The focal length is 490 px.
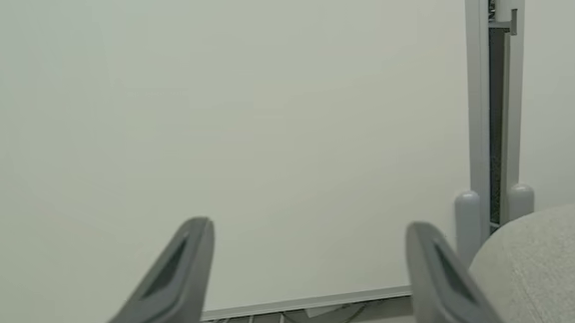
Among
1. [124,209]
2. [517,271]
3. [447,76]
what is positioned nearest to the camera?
[517,271]

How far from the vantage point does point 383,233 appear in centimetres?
77.9

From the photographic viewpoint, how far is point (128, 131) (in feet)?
2.446

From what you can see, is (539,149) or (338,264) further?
(338,264)

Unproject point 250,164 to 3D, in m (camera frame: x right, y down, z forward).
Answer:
(-0.058, 0.007, 0.752)

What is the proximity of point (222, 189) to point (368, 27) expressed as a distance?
32.3 cm

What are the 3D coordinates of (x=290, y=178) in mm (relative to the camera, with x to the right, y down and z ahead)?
(5, 28, 756)

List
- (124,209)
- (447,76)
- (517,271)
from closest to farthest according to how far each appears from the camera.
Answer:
1. (517,271)
2. (447,76)
3. (124,209)

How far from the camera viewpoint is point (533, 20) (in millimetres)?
656

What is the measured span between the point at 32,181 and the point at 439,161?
2.074 feet

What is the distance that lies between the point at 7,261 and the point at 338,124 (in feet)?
1.997

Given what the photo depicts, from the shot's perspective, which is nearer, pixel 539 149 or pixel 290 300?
pixel 539 149

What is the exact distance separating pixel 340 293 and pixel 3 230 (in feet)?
1.876

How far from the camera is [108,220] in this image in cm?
80.0

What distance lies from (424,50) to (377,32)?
0.229 ft

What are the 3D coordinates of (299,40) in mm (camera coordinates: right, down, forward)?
(17, -164, 685)

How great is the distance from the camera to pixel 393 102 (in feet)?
2.317

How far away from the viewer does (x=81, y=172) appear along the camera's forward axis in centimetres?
77.3

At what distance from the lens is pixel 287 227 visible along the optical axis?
786mm

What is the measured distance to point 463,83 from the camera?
0.692 metres

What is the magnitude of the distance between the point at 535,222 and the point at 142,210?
0.579 meters

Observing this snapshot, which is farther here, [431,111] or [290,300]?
[290,300]

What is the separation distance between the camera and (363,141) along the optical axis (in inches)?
28.70
